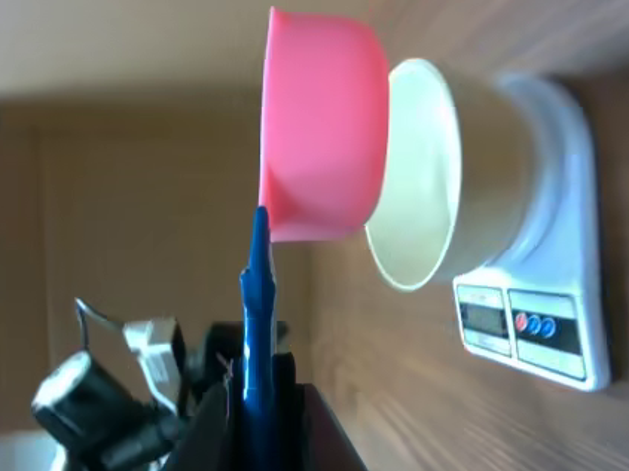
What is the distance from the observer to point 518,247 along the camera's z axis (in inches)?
13.40

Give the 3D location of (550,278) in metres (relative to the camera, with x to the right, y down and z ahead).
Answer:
(0.156, 0.028, 0.335)

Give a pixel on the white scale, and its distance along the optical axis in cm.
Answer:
(542, 321), 34.9 cm

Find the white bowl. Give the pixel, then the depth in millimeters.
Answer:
(423, 173), 440 millimeters

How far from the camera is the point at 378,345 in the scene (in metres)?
0.718

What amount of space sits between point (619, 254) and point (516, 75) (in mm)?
166

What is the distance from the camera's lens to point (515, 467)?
0.416 meters

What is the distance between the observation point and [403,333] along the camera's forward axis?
0.627 meters

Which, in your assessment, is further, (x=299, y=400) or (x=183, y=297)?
(x=183, y=297)

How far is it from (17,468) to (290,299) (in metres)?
2.560

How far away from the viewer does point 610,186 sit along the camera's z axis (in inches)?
12.43

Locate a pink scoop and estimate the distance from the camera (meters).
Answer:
(318, 128), 0.131 meters

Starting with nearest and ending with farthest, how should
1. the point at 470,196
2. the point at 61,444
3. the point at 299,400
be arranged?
the point at 299,400, the point at 470,196, the point at 61,444

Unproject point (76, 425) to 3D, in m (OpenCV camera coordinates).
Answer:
(-0.211, 0.169, 0.410)

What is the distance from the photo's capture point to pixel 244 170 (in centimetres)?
111.4

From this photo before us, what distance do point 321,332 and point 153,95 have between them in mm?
649

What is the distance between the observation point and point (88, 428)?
1.353 ft

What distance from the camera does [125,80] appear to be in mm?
971

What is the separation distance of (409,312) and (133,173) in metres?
0.732
